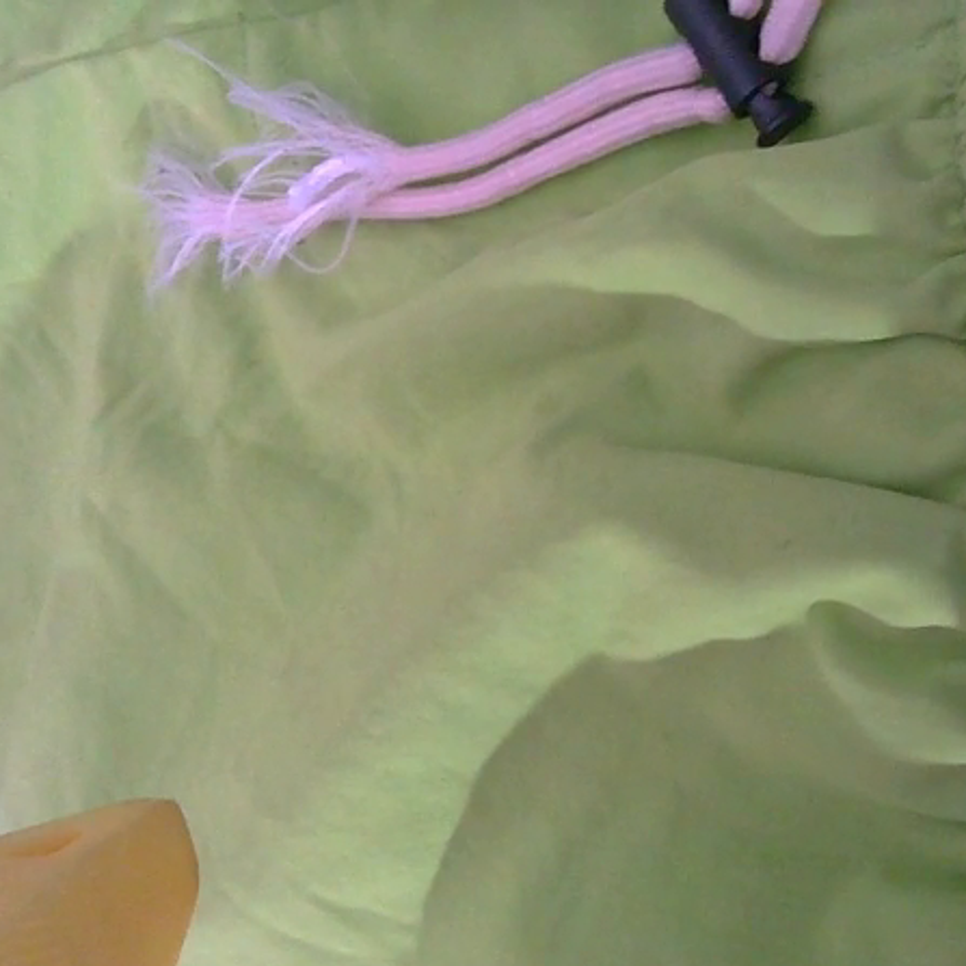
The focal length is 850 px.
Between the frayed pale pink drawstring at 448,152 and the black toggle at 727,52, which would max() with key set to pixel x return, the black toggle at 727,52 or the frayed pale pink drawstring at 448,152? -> the black toggle
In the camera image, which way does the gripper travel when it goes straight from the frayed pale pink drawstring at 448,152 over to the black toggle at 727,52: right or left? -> right
